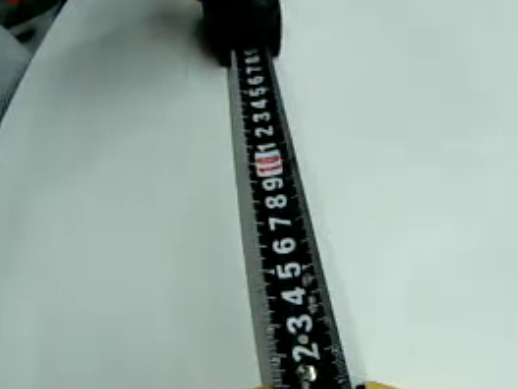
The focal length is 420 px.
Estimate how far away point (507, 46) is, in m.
0.24
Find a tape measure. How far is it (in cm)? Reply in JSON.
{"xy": [295, 315], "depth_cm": 13.1}
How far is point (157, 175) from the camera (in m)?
0.19
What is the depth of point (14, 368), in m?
0.13
